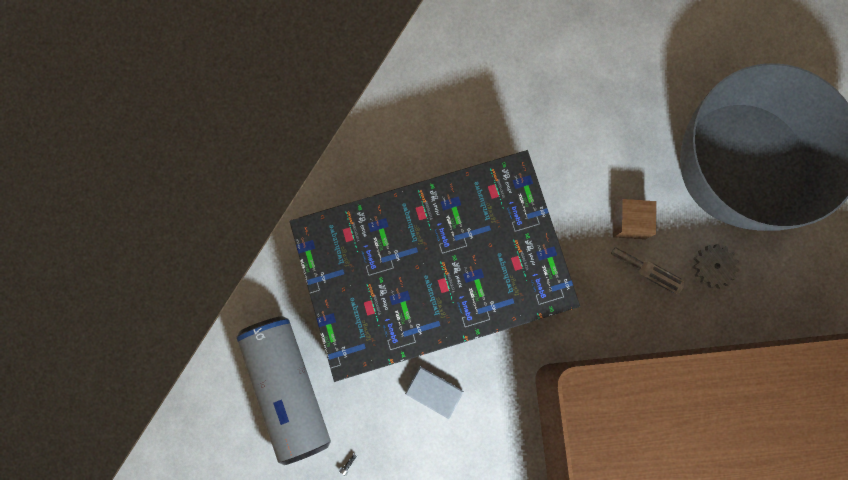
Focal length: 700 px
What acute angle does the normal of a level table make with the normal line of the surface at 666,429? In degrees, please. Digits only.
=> 0
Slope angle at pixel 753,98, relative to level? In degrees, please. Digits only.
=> 73
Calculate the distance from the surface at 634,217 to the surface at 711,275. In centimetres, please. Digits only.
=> 10.3
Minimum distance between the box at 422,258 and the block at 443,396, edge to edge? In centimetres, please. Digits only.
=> 1.0
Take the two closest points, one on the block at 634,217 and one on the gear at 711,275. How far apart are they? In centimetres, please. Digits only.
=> 5.3
